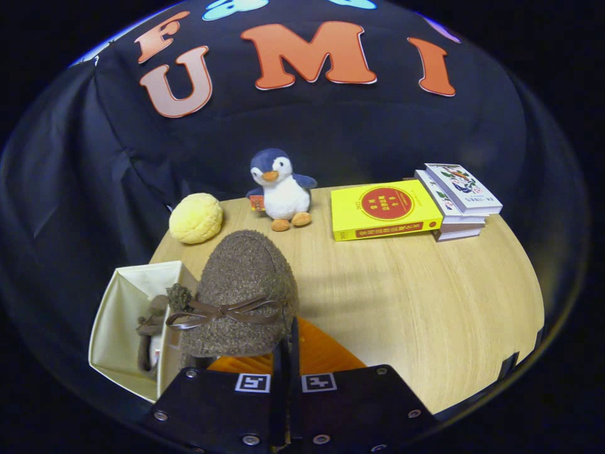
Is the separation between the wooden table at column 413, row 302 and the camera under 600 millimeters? yes
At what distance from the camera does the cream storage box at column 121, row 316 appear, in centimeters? That's 25.0 centimeters.
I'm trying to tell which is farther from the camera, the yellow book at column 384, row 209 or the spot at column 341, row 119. The spot at column 341, row 119, I'd say.
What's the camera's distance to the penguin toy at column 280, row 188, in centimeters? Its depth is about 50.1 centimeters.
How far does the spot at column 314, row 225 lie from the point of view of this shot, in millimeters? Estimated at 543 millimeters.
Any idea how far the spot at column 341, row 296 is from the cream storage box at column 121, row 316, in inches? About 18.0 inches apart.
